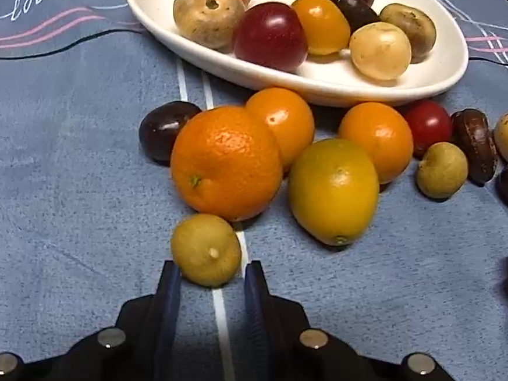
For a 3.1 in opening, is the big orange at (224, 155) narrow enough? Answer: Yes
